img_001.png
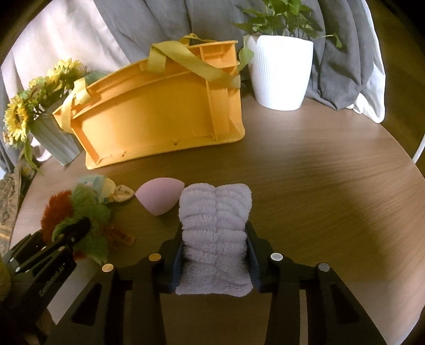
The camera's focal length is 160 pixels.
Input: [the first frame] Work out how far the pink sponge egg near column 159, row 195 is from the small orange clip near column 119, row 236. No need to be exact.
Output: Around 8 cm.
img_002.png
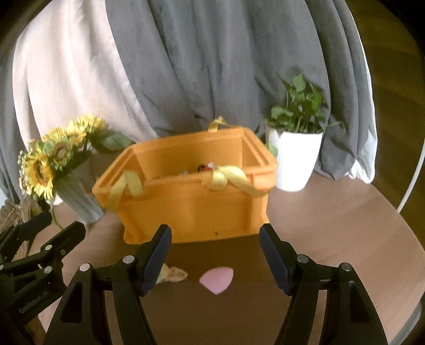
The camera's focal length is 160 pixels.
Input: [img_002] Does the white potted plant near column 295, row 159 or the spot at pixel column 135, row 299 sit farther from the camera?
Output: The white potted plant near column 295, row 159.
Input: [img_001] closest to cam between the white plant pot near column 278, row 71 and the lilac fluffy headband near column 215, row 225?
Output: The lilac fluffy headband.
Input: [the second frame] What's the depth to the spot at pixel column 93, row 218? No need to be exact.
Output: Around 35 cm.
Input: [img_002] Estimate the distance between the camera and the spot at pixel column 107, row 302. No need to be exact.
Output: Around 18 cm.
